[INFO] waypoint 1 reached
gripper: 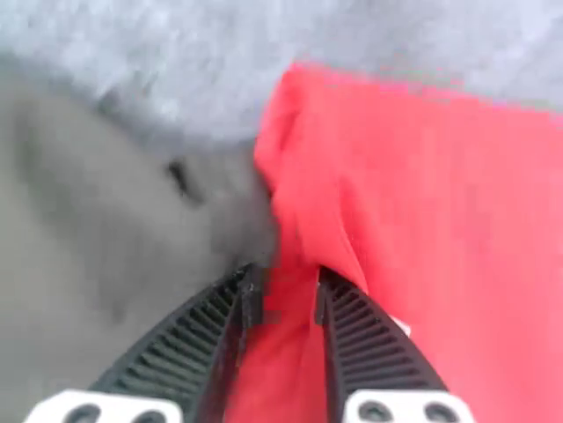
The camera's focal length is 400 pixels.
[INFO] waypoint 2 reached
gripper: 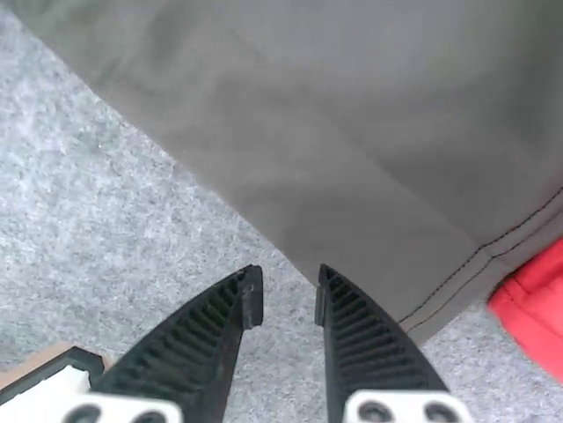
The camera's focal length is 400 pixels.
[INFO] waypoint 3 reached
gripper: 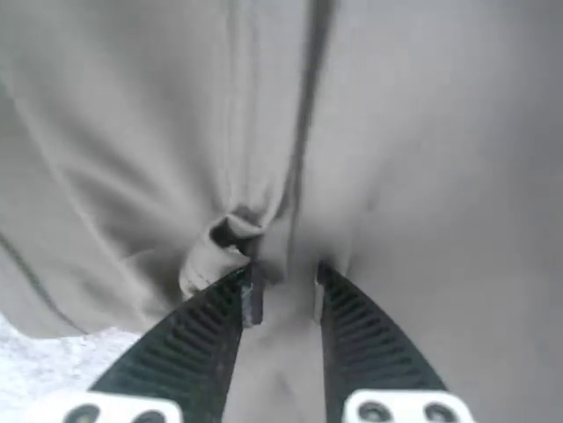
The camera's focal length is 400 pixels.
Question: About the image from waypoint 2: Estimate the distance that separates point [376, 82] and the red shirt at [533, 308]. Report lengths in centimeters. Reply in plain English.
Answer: About 10.9 cm apart.

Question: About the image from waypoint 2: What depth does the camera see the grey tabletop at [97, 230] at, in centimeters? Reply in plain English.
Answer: 15.9 cm, roughly.

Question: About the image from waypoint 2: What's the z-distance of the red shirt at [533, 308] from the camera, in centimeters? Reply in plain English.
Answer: Estimated at 15.9 cm.

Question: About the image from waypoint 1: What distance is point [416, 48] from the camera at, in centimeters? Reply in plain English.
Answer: Point [416, 48] sits about 16.3 cm away.

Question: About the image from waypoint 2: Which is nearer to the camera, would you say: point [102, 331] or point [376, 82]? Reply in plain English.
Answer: That would be point [376, 82].

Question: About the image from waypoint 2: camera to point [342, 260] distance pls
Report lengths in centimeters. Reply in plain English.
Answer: Roughly 16.8 cm.

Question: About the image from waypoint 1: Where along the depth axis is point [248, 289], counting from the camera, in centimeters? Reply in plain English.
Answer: 12.4 cm.

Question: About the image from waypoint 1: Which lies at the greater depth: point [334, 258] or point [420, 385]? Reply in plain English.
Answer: Point [334, 258] is farther.

